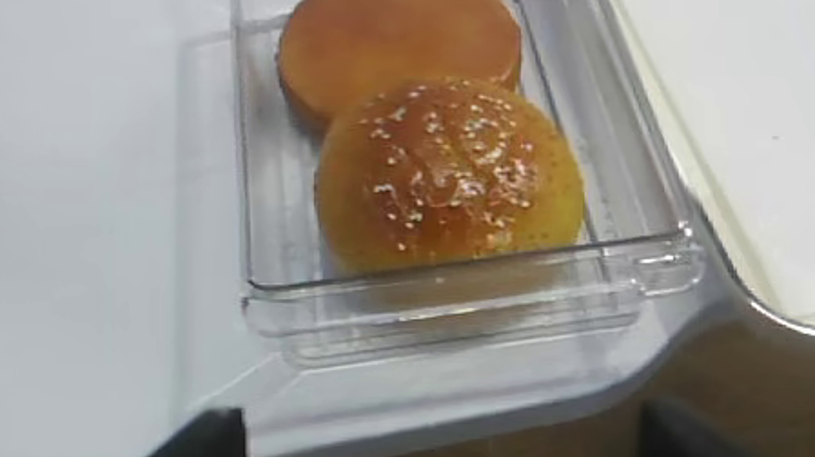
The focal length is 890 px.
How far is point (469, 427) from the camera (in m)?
0.286
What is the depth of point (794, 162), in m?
0.332
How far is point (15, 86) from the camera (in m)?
0.372
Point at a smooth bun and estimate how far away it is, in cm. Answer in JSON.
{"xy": [398, 40], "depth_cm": 34.5}
